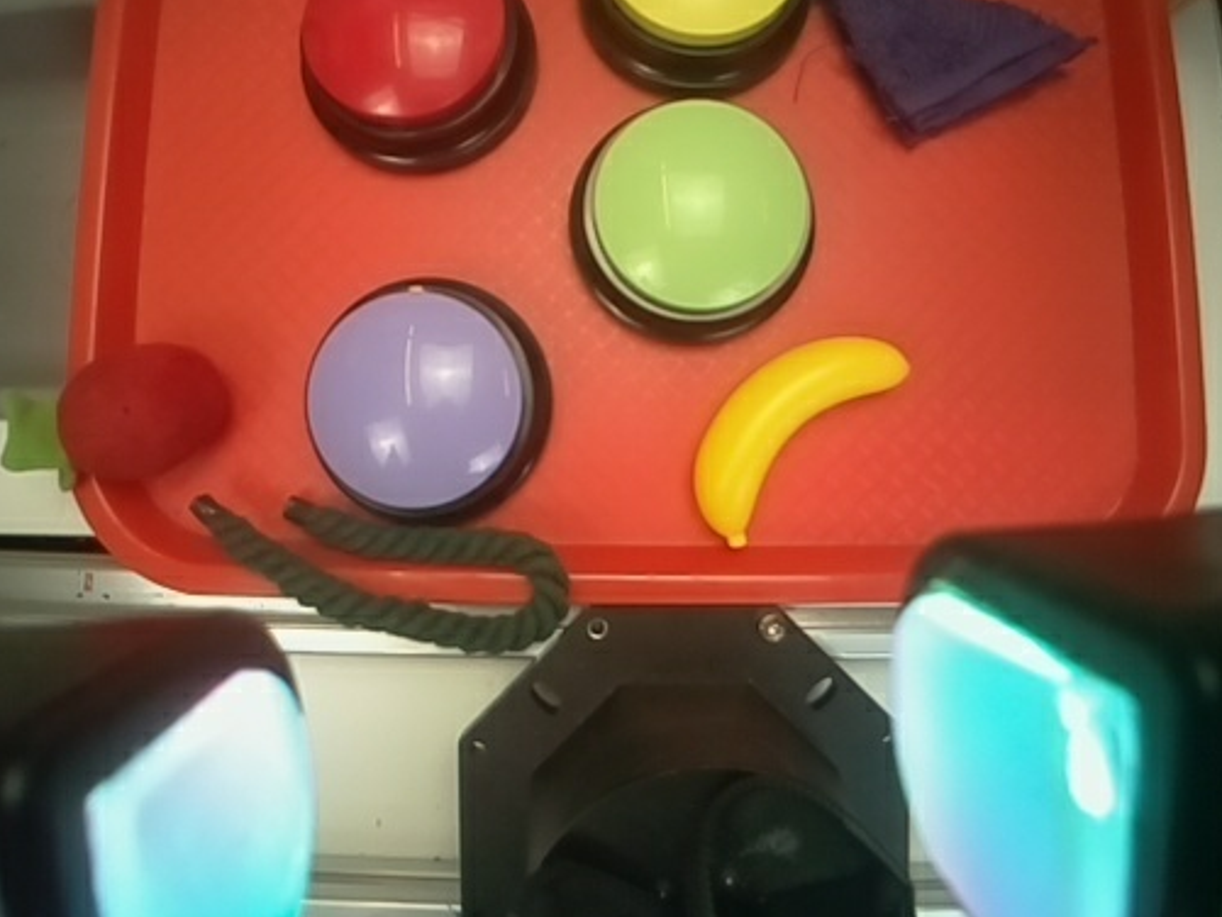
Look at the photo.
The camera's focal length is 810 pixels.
Operator: Tell me how wide the red felt strawberry is. Answer in cm. Tell me briefly.
Robot: 4 centimeters, roughly.
Operator: Tell me how wide the lavender-blue button at (423,393) is. Answer in cm. Tell me briefly.
Robot: 7 centimeters, roughly.
Operator: Tell me how wide the green button at (698,213) is. Answer in cm. Tell me briefly.
Robot: 8 centimeters, roughly.
Operator: Range to the red felt strawberry, in cm? Tell me briefly.
Robot: Approximately 26 centimeters.
Operator: Can you measure the red button at (408,28) to the red felt strawberry at (142,408), in cm? Tell me briefly.
Robot: roughly 16 centimeters
